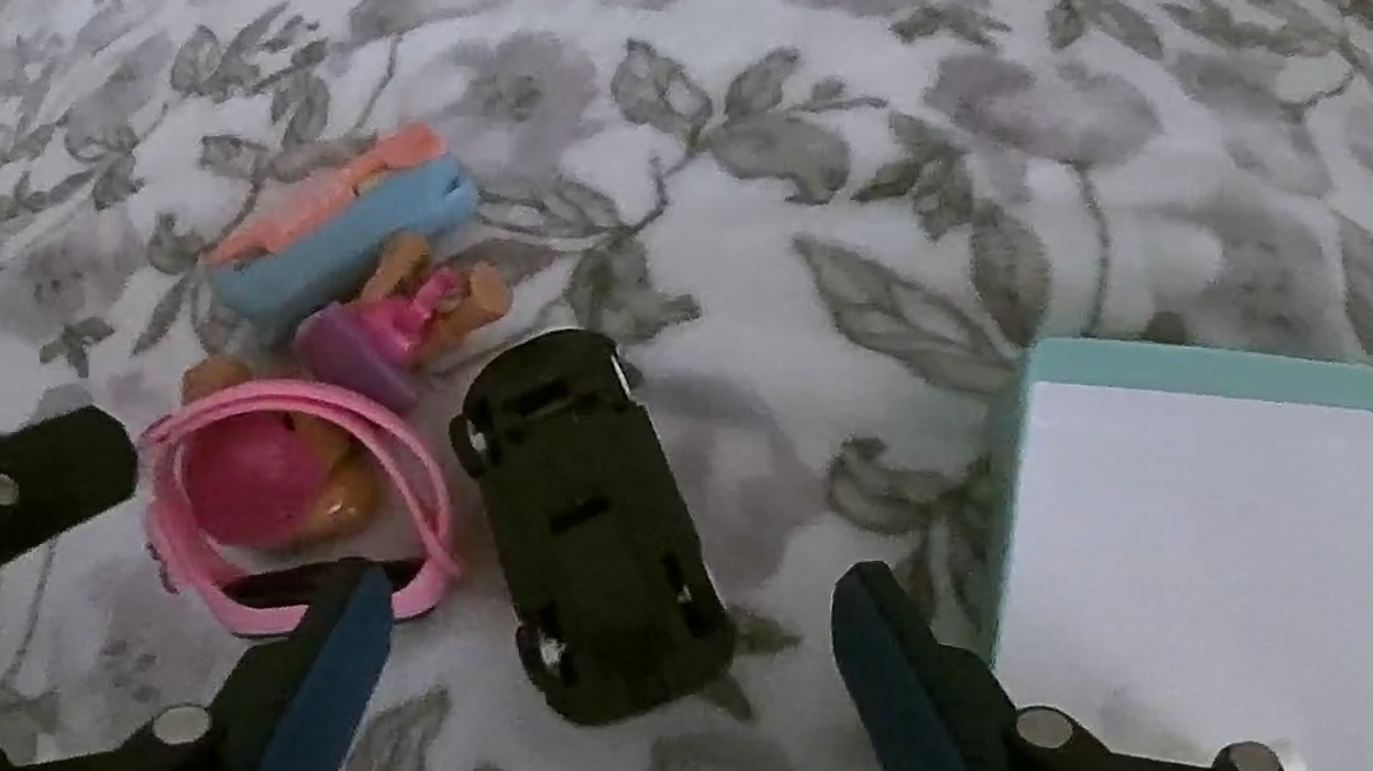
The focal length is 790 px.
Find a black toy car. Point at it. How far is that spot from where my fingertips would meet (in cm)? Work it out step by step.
Where the fingertips would meet: at (611, 577), depth ~ 12.9 cm
Black toy car: at (592, 529), depth ~ 13.3 cm
Forward = object depth - fingertip depth = 13.3 - 12.9 = 0.4 cm
Right of the fingertips ~ -0.3 cm
Down from the fingertips ~ -0.7 cm
Total distance = sqrt(forward**2 + right**2 + down**2) = sqrt(0.4**2 + (-0.3)**2 + (-0.7)**2) = 0.9 cm
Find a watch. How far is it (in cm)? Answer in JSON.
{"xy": [437, 509], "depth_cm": 15.1}
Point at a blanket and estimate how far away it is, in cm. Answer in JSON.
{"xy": [847, 77], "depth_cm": 20.7}
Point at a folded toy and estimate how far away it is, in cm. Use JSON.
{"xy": [349, 230], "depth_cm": 18.0}
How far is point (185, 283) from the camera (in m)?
0.219
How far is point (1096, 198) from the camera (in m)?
0.169
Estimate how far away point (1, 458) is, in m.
0.094
